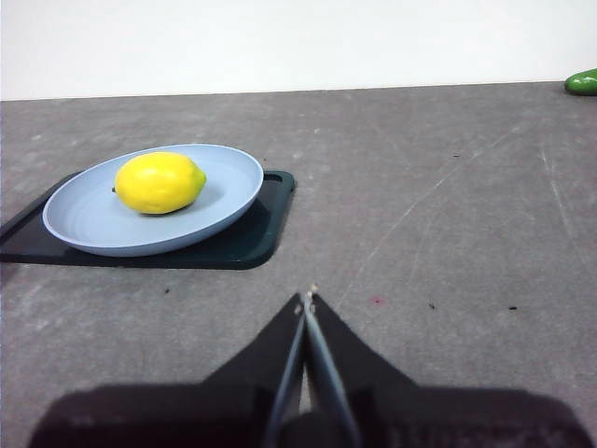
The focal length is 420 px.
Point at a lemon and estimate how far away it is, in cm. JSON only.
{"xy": [159, 182], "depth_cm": 37.2}
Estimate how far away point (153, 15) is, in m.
0.726
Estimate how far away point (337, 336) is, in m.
0.099
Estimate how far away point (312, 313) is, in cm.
11.2
